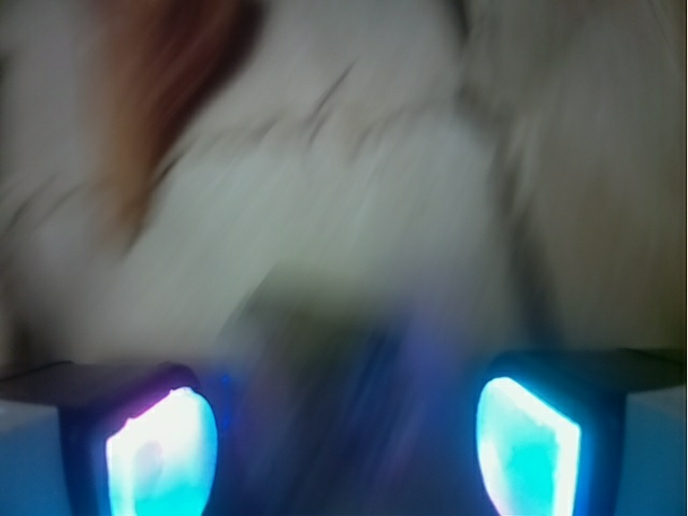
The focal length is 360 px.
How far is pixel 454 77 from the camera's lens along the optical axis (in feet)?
0.269

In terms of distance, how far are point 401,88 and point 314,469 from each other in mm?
91

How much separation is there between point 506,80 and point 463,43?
14mm

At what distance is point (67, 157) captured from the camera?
0.083 meters

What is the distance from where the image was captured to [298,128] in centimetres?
8.2

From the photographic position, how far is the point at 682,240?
81 mm

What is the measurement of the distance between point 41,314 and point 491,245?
11.0 centimetres

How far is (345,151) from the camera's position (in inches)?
3.23

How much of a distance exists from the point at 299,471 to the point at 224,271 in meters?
0.050

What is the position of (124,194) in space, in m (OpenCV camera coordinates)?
(-0.048, -0.017, 0.083)

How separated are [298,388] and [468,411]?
0.130 ft

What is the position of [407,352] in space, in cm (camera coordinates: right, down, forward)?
(1.9, 2.0, 8.1)

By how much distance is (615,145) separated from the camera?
8.0 centimetres

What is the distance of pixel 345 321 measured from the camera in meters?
0.081

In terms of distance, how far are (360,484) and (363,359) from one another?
1.17 inches

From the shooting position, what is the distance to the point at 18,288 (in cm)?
8.3

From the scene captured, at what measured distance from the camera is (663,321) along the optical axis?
0.267ft

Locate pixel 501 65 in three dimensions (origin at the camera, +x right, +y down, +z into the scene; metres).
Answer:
(0.042, -0.048, 0.082)
